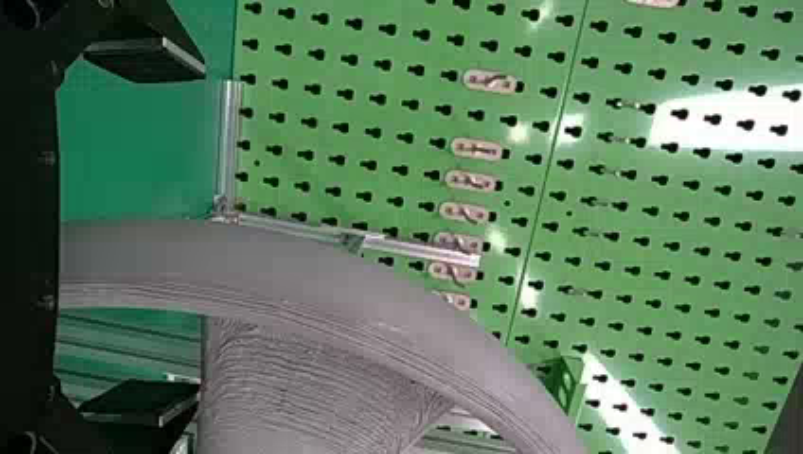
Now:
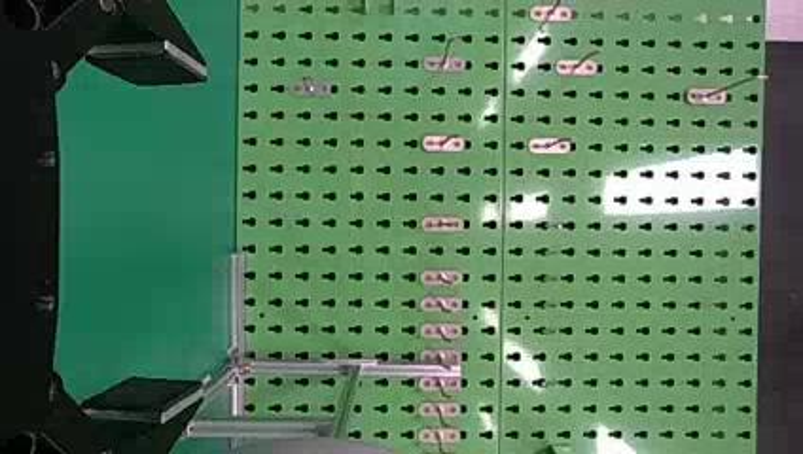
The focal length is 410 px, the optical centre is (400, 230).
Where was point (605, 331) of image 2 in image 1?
[656, 244]
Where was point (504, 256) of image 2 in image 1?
[558, 133]
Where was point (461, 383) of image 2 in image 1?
[476, 275]
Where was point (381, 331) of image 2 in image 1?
[394, 203]
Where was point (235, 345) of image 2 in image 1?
[223, 192]
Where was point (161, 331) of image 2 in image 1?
[119, 141]
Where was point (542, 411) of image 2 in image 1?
[561, 320]
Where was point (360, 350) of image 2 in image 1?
[367, 221]
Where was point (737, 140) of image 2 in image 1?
out of view
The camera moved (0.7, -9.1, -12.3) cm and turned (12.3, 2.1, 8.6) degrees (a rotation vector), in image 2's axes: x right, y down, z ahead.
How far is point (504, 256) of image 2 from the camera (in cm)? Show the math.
Same point in image 1: (558, 133)
Lens distortion: small
With the camera's turn undone = (558, 133) rotated by (-12.3, -2.1, -8.6) degrees = (527, 203)
Shift in y = 203 - 256 = -53 px
Pixels from centre = 203 - 230 = -27 px
Depth = (focal length · move down - pixels from centre · move ahead) / shift = (410 · (-9.1) - (-27) · (-12.3)) / (-53) = (-3731 - 332.1) / (-53) = -4063.1 / (-53) = 76.7 cm
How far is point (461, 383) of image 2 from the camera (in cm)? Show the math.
Same point in image 1: (476, 275)
Lens distortion: small
With the camera's turn undone = (476, 275) rotated by (-12.3, -2.1, -8.6) degrees = (476, 355)
Shift in y = 355 - 383 = -28 px
Pixels from centre = 355 - 230 = 125 px
Depth = (focal length · move down - pixels from centre · move ahead) / shift = (410 · (-9.1) - 125 · (-12.3)) / (-28) = (-3731 - (-1537.5)) / (-28) = -2193.5 / (-28) = 78.3 cm
